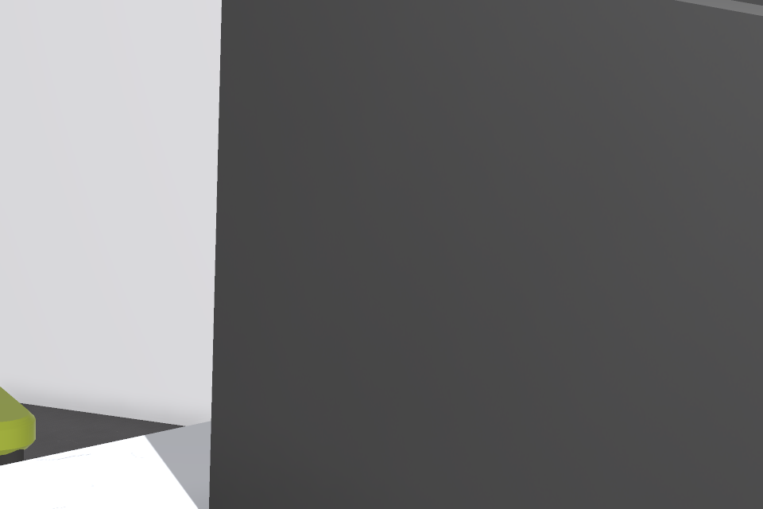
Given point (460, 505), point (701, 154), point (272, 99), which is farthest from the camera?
point (272, 99)

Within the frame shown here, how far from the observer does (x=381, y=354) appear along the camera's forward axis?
733 millimetres

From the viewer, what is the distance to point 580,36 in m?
0.65

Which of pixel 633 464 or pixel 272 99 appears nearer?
pixel 633 464

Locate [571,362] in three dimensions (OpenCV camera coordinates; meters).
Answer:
(0.043, 0.025, 0.662)

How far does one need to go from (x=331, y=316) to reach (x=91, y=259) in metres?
3.64

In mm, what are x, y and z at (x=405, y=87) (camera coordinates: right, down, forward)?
(6, -41, 714)

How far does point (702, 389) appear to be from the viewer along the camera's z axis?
622 millimetres

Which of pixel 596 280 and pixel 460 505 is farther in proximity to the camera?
pixel 460 505

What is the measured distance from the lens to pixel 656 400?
636 mm

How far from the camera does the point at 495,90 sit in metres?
0.68

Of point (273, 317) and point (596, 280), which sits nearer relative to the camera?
point (596, 280)

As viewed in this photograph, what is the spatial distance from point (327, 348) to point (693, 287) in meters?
0.16

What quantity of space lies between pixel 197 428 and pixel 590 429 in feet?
0.93

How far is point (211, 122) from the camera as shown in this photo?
4253 millimetres

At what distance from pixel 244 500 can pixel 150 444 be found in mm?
106

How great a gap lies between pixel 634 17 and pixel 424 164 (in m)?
0.09

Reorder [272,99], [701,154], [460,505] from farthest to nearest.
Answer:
1. [272,99]
2. [460,505]
3. [701,154]

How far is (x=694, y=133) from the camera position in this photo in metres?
0.62

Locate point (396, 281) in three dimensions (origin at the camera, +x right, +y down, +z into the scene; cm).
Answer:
(0.4, 0.7, 72.4)

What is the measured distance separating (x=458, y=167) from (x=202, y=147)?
11.756 ft

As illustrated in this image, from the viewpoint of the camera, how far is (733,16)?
60.4 centimetres

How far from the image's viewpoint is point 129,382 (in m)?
4.38
